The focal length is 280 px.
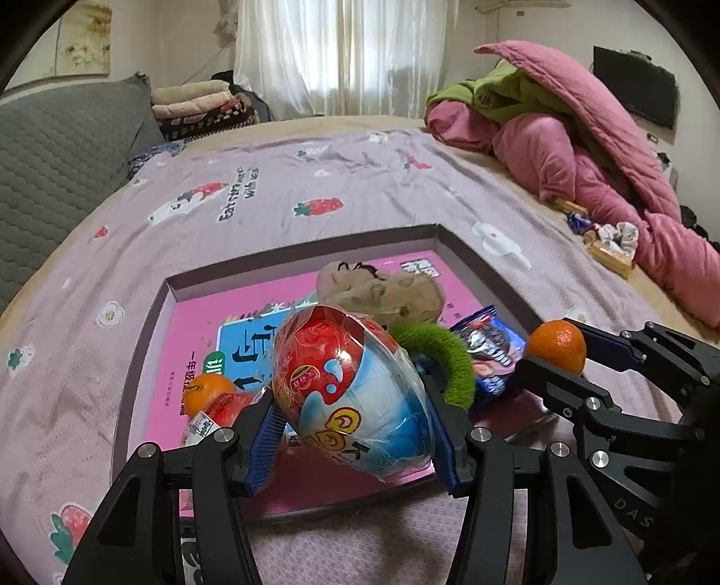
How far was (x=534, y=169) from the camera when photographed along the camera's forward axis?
47.5 cm

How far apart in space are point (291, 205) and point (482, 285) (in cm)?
29.8

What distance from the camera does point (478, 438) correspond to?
72 millimetres

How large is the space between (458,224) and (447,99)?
76.0cm

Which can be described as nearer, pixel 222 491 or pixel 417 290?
pixel 222 491

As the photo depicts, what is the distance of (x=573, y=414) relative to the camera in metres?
0.086

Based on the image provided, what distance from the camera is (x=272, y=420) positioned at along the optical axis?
0.298 ft

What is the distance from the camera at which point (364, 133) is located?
2.431 ft

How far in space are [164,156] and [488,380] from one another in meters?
1.085

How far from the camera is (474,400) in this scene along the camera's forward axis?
0.482ft

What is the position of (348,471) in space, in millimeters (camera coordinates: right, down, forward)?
(-4, 92, 137)

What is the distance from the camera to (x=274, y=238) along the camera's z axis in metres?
0.333

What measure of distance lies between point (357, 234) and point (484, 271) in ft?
0.430

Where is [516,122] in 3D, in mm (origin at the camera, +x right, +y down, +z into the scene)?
(410, -471, 499)

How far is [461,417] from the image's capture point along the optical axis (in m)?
0.085

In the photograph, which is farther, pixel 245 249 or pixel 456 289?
pixel 245 249

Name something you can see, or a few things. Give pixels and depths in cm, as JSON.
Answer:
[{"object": "beige plush", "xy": [383, 293], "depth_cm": 17.2}, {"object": "blue snack packet", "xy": [491, 351], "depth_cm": 16.2}, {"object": "shallow pink-bottomed box", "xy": [176, 288], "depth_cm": 24.7}, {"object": "lilac strawberry-print bedspread", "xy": [315, 171], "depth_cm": 50.6}]
